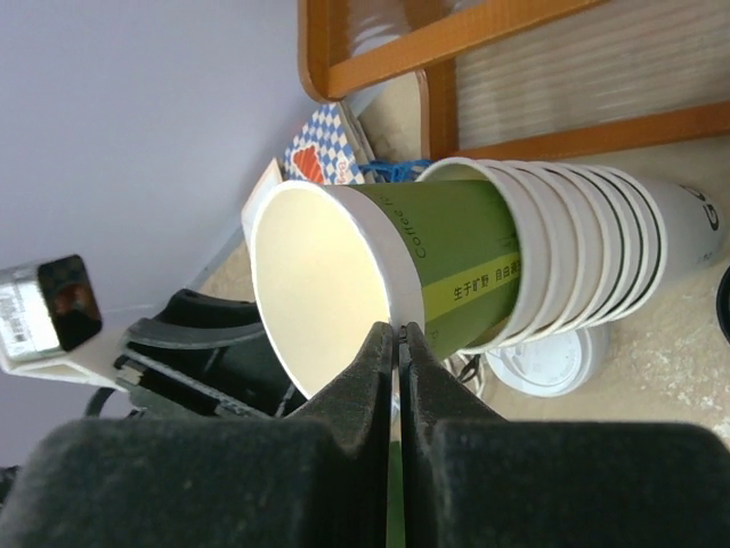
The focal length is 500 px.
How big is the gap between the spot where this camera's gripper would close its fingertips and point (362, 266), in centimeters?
6.6

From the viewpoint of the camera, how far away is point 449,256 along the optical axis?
0.526 feet

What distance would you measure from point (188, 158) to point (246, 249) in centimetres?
18.4

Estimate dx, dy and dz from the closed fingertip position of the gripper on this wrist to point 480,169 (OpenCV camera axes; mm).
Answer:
(37, -60, 48)

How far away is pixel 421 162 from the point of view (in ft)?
1.420

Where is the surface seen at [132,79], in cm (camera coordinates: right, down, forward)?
(-20.9, -17.6, 46.5)

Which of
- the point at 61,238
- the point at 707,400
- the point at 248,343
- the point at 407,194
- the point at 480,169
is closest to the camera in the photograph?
the point at 407,194

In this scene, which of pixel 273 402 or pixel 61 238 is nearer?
pixel 273 402

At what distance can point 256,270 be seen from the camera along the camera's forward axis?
19.9 centimetres

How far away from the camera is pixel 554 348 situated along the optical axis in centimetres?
36.2

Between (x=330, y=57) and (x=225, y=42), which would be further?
(x=225, y=42)

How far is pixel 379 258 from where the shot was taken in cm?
14.3

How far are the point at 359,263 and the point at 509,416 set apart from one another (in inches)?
11.79

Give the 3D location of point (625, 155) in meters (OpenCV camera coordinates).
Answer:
(0.196, -0.089, 0.358)

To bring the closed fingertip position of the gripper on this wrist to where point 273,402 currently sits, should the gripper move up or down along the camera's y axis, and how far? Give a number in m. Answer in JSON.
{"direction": "down", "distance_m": 0.045}

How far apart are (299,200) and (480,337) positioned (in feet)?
0.288

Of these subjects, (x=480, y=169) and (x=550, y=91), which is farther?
(x=550, y=91)

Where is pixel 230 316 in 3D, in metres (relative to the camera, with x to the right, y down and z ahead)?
(-0.073, 0.024, 0.277)

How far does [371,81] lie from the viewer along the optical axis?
325 millimetres

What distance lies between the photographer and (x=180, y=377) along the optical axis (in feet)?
0.742

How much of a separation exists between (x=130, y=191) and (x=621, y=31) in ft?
1.797

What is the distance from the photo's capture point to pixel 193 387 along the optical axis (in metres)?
0.232

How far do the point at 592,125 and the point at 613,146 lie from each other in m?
0.042

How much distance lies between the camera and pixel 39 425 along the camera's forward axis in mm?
777

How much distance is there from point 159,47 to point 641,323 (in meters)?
0.457

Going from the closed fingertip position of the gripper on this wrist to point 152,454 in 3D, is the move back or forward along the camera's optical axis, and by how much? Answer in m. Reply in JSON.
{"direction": "back", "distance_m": 0.116}

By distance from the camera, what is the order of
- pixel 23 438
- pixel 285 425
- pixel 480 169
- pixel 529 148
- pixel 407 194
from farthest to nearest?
pixel 23 438 > pixel 529 148 > pixel 480 169 > pixel 407 194 > pixel 285 425
